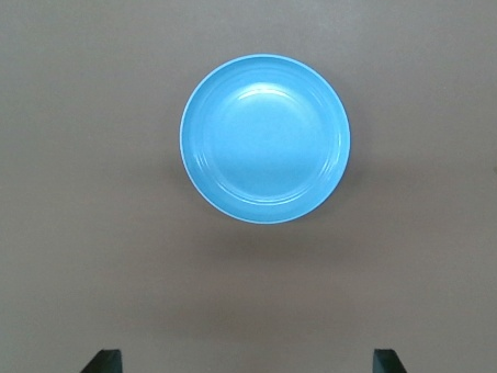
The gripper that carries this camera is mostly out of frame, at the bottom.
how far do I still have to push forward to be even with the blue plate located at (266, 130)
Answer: 13.9 in.
